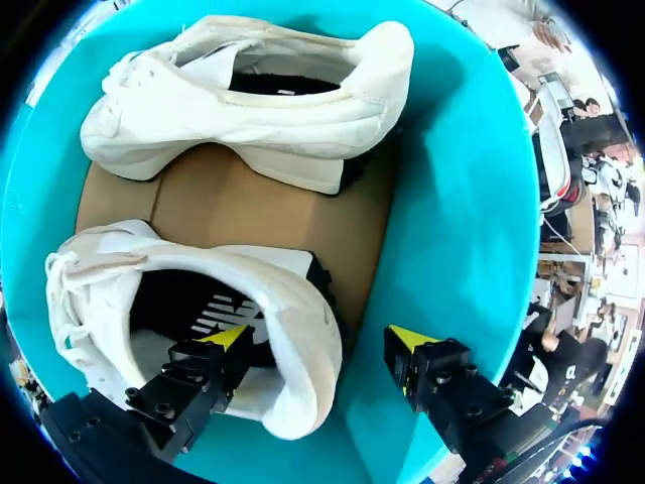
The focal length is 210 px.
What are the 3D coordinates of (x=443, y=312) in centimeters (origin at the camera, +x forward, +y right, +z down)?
(8.8, 6.0, 3.2)

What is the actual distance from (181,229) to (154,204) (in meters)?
0.041

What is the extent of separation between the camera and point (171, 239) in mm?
152

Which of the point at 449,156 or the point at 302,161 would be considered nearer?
the point at 449,156

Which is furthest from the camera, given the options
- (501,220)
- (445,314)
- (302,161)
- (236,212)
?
(236,212)

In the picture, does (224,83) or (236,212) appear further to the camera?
(236,212)

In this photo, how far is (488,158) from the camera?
0.074m

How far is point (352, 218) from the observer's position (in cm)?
17.6

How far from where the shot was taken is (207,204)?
15.7cm

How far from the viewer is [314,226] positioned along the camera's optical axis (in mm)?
171

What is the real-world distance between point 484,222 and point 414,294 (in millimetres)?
61

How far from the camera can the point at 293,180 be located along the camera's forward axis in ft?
0.522

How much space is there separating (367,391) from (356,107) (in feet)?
0.580

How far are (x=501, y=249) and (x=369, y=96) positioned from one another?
85 mm

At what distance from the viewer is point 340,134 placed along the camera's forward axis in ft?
0.317

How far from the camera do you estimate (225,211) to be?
15.9cm

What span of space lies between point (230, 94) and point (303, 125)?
0.127ft

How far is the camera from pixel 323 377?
0.066 m

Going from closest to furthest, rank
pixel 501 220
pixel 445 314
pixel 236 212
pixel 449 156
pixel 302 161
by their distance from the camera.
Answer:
pixel 501 220 → pixel 445 314 → pixel 449 156 → pixel 302 161 → pixel 236 212

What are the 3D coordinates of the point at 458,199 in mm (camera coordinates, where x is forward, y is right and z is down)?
(97, 75, -26)

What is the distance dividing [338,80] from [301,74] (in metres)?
0.027

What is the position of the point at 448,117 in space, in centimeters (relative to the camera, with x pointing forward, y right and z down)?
(10.9, 9.0, -9.1)

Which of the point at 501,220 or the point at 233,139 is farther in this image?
the point at 233,139
